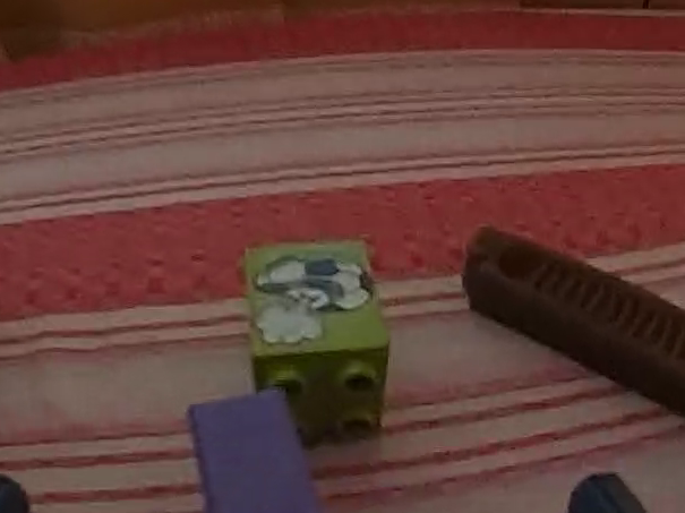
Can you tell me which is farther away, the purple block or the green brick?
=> the green brick
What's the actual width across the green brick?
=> 3.1 centimetres
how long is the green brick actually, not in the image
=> 4.9 centimetres
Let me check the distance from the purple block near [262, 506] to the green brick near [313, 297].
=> 6.1 centimetres
